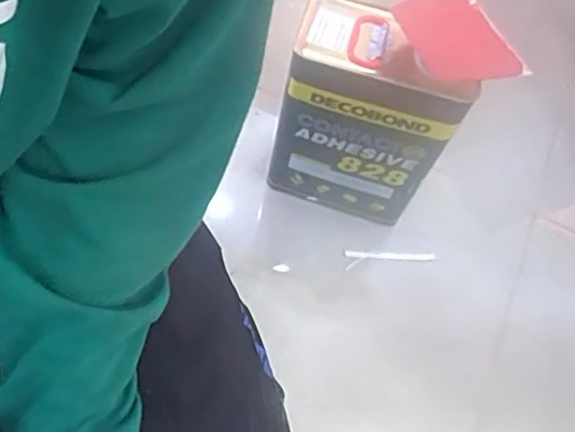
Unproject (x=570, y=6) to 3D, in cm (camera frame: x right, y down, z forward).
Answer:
(48.8, -36.6, 101.8)

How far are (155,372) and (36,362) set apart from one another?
91 mm

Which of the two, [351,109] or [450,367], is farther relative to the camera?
[450,367]

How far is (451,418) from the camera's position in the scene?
24.64 inches

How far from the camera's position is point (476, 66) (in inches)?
20.01

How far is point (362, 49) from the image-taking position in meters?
0.523

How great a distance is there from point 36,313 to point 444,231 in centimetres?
53.1

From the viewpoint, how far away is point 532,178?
795 millimetres

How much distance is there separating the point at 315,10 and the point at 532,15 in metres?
0.681

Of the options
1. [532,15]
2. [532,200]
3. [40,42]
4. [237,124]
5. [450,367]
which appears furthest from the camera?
[532,15]

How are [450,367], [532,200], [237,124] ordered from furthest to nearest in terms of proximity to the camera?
1. [532,200]
2. [450,367]
3. [237,124]

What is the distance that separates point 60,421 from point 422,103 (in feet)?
1.231

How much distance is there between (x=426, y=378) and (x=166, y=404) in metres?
0.331

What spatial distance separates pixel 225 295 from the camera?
1.438 ft

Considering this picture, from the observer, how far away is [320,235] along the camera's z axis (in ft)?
2.309

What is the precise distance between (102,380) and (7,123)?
15.8 centimetres

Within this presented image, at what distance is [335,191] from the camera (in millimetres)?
680

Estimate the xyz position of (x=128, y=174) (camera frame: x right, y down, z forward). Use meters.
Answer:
(-0.087, -0.024, 0.314)

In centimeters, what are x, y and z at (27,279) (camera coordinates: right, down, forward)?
(-14.1, 3.3, 31.6)

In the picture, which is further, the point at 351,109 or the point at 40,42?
the point at 351,109

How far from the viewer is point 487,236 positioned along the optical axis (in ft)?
2.490

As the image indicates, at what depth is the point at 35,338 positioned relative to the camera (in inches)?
12.85

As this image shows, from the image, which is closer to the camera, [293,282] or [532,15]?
[293,282]
